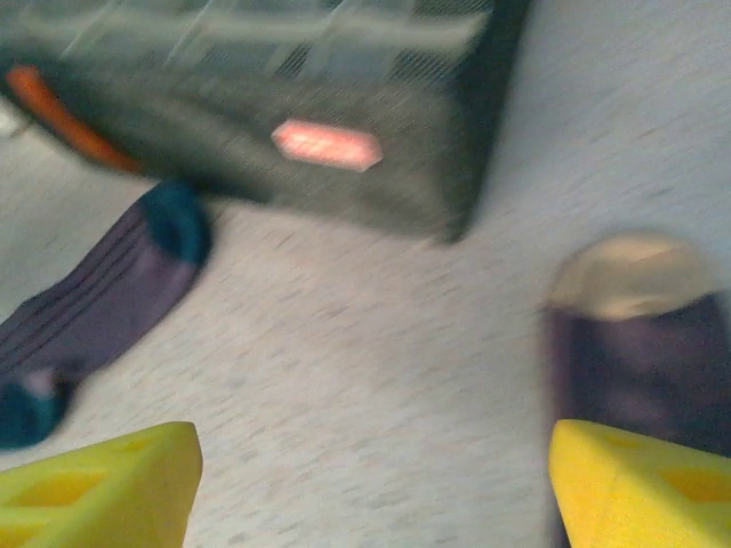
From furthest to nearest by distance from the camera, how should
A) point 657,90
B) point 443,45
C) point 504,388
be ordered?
point 657,90, point 504,388, point 443,45

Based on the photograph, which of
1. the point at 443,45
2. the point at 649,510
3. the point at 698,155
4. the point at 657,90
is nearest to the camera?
the point at 649,510

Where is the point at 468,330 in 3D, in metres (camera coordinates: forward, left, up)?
(0.226, -0.051, -0.026)

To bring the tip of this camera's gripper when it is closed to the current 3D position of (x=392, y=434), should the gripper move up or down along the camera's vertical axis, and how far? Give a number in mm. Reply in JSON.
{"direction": "down", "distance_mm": 40}

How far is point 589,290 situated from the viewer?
204 millimetres

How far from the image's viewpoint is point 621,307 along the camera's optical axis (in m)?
0.196

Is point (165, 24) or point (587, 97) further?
point (587, 97)

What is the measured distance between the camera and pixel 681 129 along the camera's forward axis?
0.243 metres

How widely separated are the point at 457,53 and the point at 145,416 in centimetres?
24.1

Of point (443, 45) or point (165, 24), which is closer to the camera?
point (443, 45)

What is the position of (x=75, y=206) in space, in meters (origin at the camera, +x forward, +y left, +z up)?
(0.335, 0.221, 0.055)

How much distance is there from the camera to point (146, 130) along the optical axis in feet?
0.834

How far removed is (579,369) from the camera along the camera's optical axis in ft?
0.646

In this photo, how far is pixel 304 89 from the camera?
0.591ft

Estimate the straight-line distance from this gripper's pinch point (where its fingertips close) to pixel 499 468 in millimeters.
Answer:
129

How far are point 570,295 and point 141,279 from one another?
244 mm

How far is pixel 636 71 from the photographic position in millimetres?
266

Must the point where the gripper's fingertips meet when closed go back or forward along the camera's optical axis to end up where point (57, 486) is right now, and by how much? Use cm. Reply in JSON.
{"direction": "back", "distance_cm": 2.1}

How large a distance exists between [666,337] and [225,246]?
0.242m

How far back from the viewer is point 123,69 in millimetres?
217

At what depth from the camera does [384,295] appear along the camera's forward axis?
245 millimetres

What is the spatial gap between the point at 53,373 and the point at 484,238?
0.261 meters

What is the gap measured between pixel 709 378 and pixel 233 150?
0.803ft

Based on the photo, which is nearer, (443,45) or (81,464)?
(81,464)

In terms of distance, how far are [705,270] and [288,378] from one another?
0.669ft

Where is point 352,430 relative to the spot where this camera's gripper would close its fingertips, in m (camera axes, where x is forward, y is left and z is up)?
(0.126, 0.009, -0.040)

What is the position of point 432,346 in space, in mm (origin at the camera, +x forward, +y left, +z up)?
(227, -33, -34)
